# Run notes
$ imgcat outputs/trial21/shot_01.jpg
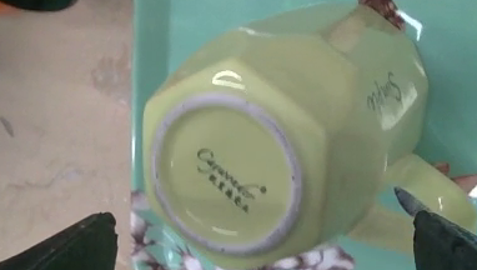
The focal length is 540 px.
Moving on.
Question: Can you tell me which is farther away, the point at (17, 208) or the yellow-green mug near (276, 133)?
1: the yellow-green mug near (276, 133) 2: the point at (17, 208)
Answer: 2

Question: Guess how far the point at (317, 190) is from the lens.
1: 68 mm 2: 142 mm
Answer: 2

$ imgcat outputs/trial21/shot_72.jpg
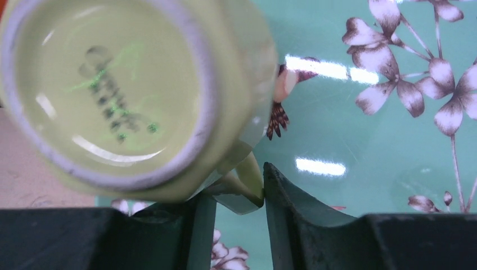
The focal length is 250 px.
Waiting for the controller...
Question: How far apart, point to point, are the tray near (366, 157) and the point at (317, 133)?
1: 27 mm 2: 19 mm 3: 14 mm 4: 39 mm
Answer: 4

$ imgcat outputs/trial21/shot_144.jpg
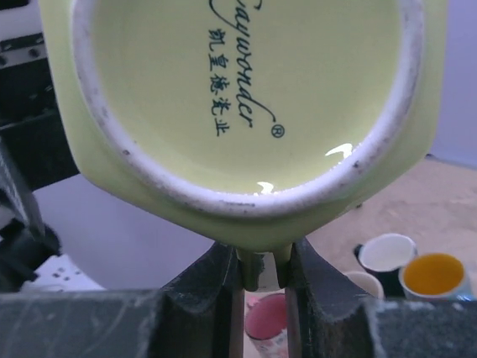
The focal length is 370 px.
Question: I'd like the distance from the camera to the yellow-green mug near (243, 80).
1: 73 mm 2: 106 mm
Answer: 1

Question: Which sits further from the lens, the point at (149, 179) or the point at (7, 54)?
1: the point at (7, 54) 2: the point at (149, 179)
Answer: 1

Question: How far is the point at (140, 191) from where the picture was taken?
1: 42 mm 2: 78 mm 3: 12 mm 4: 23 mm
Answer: 2

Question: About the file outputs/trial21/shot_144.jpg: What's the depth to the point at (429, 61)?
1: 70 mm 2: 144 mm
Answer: 1

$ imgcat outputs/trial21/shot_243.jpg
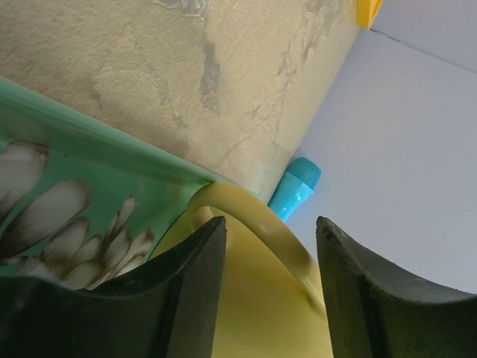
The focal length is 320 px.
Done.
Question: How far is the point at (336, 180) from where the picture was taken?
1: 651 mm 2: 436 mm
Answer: 2

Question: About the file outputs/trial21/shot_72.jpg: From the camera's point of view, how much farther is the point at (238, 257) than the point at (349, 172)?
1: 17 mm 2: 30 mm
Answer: 2

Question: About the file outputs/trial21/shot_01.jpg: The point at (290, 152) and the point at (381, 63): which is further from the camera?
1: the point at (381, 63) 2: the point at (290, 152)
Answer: 1

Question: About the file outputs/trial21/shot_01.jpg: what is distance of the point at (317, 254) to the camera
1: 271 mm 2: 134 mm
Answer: 1

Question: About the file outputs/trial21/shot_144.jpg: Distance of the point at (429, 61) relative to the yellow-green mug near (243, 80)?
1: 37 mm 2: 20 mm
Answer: 1

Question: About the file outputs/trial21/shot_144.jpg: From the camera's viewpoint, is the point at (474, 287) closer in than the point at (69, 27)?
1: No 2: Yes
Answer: 1

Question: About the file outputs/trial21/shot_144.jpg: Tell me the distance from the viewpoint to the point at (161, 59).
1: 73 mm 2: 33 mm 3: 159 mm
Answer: 1

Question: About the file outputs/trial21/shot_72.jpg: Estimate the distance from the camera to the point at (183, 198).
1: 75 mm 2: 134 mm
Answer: 1

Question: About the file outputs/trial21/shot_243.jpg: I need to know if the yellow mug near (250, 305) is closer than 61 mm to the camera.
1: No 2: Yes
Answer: 1

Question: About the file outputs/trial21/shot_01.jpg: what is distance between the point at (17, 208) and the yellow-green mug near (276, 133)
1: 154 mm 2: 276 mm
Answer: 2

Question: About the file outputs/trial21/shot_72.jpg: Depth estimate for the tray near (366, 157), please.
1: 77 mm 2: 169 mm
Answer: 2

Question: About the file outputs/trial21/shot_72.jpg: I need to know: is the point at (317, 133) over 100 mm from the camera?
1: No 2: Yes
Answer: 2

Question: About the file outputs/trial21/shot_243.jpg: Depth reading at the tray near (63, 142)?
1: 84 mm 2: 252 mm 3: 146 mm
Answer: 1

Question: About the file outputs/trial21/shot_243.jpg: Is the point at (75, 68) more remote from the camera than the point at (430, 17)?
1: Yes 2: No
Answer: 2

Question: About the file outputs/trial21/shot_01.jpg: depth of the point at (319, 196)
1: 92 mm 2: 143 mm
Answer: 2

